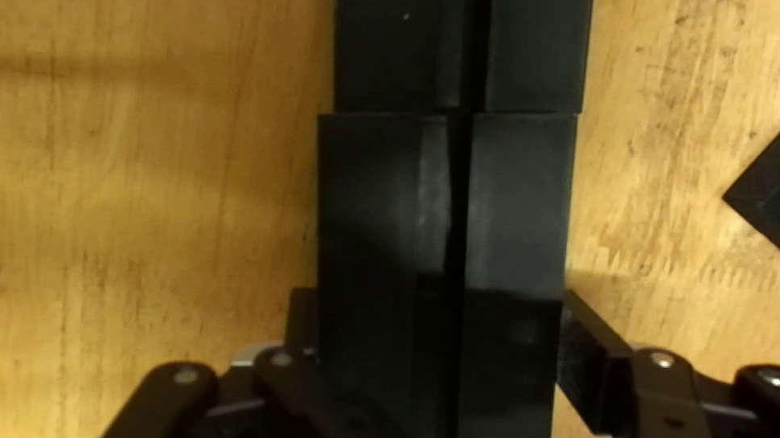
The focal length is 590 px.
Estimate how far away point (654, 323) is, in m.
0.181
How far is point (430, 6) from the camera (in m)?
0.135
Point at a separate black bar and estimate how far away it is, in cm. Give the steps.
Pixel: (520, 177)
Endpoints: (465, 276), (563, 283)
Size in pixels = √((563 - 465)² + (283 - 276)²) = 98 px
True size ≈ 2.4 cm
Depth = focal length × true size / size in pixels = 590 × 2.4 / 98 = 14.4 cm
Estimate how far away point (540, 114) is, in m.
0.135
